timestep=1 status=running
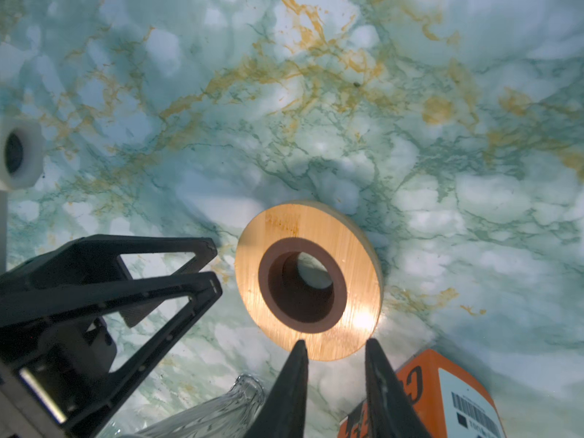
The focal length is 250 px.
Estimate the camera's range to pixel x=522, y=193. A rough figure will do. I'd say 4 inches.
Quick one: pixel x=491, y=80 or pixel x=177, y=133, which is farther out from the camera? My answer is pixel x=177, y=133.
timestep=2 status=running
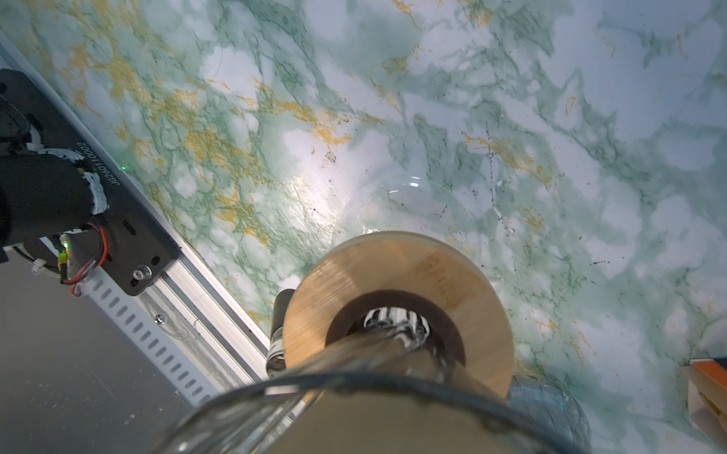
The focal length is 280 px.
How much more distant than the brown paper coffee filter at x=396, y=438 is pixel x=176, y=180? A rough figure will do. 8 inches more distance.
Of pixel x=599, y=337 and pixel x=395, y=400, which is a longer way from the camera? Pixel x=599, y=337.
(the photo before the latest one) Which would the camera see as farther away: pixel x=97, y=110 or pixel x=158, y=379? Probably pixel x=158, y=379.
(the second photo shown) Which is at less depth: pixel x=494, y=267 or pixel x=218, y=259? Pixel x=494, y=267 is the nearer one.
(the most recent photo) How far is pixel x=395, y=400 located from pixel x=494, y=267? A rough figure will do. approx 7 inches
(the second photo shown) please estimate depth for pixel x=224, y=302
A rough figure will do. 11 inches.
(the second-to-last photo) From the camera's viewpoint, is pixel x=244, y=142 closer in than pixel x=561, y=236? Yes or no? No.
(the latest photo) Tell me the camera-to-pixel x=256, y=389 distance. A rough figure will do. 3 inches from the camera.
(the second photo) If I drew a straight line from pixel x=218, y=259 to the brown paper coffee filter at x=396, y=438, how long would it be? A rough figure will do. Just about 10 inches.
